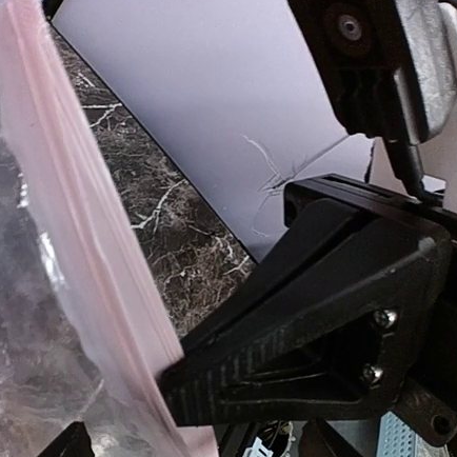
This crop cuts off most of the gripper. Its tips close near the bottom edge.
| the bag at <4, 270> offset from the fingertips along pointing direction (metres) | 0.22 |
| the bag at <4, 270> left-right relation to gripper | left |
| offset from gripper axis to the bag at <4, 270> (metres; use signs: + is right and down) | -0.18, 0.06 |
